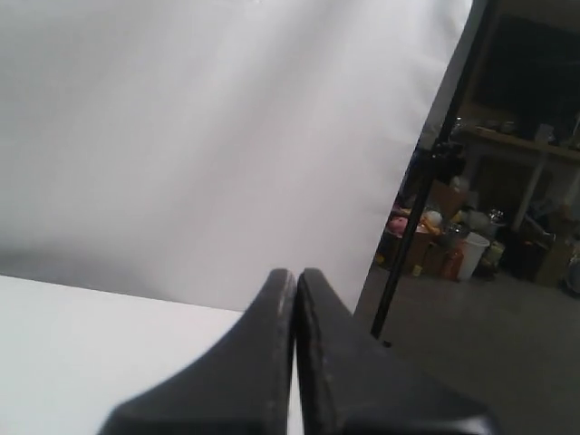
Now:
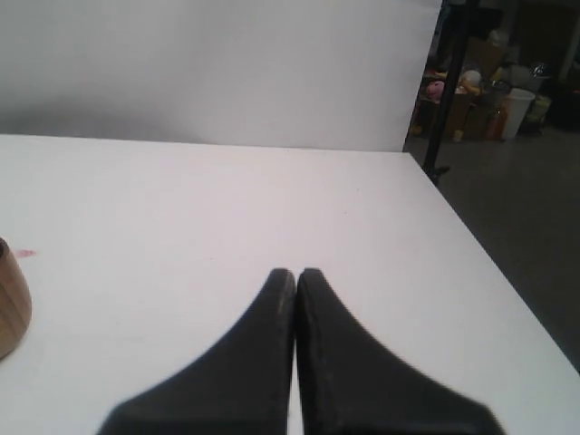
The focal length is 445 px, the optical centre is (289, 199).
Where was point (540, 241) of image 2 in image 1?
[486, 394]
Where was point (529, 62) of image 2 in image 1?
[487, 210]
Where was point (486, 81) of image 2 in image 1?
[446, 222]
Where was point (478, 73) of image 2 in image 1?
[438, 214]
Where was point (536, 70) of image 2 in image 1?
[493, 217]
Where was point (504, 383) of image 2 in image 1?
out of view
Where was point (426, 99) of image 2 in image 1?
[390, 232]
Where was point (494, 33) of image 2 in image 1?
[456, 178]
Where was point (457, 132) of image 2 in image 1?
[416, 267]
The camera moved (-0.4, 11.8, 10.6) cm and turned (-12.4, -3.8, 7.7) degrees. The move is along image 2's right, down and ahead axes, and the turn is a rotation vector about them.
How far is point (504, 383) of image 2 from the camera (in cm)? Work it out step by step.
Same point in image 1: out of view, so can't triangulate
Estimated depth ≈ 34.9 cm
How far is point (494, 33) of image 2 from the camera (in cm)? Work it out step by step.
Same point in image 1: (456, 178)
Lens distortion: small
Without the rotation = (456, 178) rotated by (12.4, 3.8, -7.7) degrees = (487, 51)
Parallax in y = 51 − 33 = 18 px
Pixels from centre = 51 − 199 = -148 px
Depth = (focal length × move down − pixels from centre × move ahead) ÷ parallax = (445 × 11.8 − (-148) × 10.6) ÷ 18 = (5251 − (-1568.8)) ÷ 18 = 6819.8 ÷ 18 = 378.9 cm
